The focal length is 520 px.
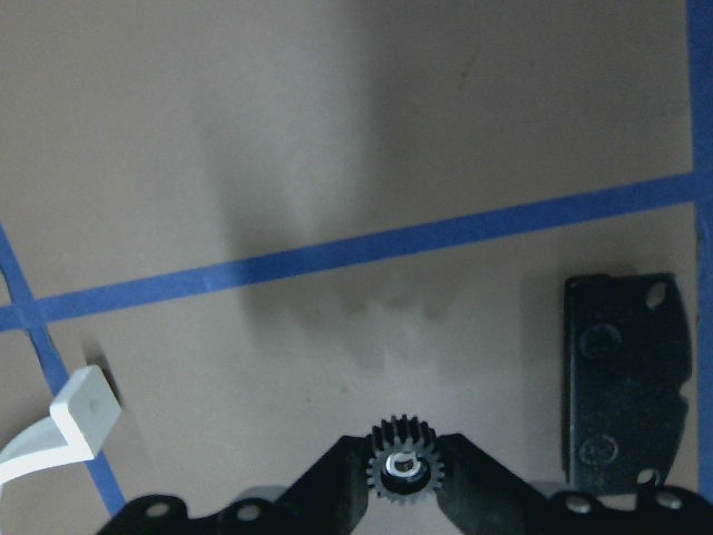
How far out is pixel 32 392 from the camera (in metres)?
0.204

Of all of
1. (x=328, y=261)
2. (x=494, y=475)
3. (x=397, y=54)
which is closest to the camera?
(x=494, y=475)

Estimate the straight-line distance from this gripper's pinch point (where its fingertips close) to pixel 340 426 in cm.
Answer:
4.6

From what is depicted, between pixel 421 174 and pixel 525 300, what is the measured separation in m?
0.058

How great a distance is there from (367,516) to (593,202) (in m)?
0.121

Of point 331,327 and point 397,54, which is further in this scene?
point 331,327

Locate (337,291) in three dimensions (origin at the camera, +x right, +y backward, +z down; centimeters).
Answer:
(-0.8, -18.3, 0.8)

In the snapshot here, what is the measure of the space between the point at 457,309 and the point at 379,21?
97mm

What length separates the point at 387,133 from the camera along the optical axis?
16.5 centimetres

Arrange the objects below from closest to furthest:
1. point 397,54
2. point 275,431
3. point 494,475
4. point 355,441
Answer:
point 494,475, point 355,441, point 397,54, point 275,431

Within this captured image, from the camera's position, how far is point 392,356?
191 mm

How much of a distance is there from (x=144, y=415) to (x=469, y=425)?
0.128 m

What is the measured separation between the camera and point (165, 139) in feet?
0.552

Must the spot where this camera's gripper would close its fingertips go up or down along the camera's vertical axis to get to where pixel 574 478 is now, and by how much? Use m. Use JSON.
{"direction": "down", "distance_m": 0.020}

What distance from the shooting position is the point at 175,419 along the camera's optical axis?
0.670 feet

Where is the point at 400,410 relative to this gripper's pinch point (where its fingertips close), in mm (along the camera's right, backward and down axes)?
(3, -38, -3)

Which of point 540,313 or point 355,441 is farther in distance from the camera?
point 540,313

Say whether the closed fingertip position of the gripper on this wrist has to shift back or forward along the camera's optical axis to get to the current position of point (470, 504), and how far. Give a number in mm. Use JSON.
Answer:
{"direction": "back", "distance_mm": 48}

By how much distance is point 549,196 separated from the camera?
6.64 inches

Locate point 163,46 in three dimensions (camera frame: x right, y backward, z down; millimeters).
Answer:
(-60, -159, -69)

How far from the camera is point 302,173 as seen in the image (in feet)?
0.558

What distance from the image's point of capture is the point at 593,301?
17.0cm

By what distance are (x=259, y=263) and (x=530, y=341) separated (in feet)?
0.331

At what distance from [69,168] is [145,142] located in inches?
1.13

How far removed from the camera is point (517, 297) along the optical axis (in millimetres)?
181

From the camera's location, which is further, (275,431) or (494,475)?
(275,431)

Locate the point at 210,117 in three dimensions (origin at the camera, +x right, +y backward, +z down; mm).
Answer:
(-48, -165, -49)
